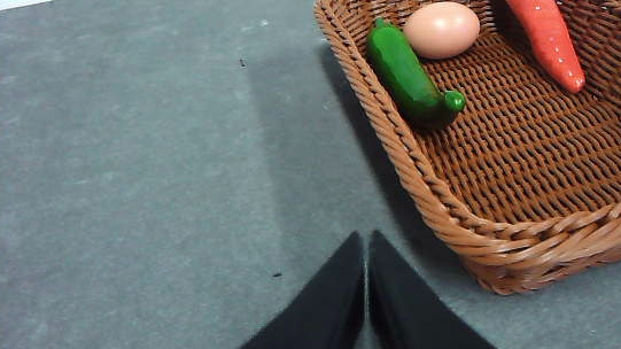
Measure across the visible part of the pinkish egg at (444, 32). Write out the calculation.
Physical size ≈ 4.4 cm
Edge pixels: (428, 5), (458, 54)
Apparent size = √((458 - 428)² + (54 - 5)²) = 57 px
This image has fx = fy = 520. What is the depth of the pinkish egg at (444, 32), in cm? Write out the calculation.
Distance from the camera = focal length · physical size / apparent size = 520 · 4.4 / 57 = 40.1 cm
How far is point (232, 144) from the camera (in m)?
0.368
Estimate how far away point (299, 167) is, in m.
0.340
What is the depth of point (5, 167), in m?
0.369
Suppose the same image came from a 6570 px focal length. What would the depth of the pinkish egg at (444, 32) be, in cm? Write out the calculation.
Distance from the camera = focal length · physical size / apparent size = 6570 · 4.4 / 57 = 507.2 cm
